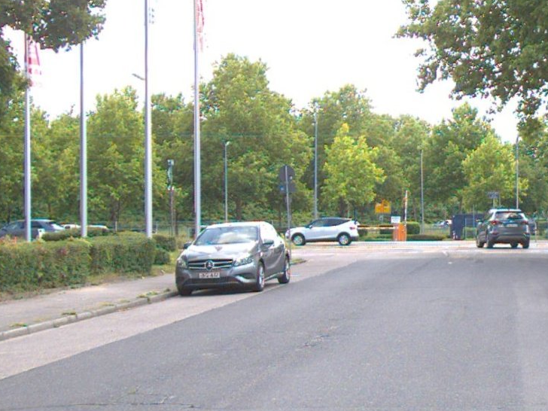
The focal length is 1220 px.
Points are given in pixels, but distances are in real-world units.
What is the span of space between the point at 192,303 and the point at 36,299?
3.18 m

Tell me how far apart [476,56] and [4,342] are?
3346 cm

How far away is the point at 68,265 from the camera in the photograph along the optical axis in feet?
87.0

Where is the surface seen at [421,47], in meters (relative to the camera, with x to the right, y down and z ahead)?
(5.88, -6.07, 48.64)

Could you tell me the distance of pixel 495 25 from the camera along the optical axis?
4313 centimetres

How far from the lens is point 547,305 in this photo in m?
19.8

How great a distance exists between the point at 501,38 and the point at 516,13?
5.27 feet

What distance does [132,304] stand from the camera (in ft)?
76.2

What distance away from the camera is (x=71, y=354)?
14874 mm

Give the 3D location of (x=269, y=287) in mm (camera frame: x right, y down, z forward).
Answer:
(-84, 1733, 27132)

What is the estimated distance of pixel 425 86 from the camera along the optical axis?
157ft

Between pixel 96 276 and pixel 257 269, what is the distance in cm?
464

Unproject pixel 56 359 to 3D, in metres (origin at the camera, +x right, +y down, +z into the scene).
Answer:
(-2.44, 1.67, 14.40)

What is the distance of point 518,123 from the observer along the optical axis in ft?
162

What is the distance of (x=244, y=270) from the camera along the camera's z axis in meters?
25.6

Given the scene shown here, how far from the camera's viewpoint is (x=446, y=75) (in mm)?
46303
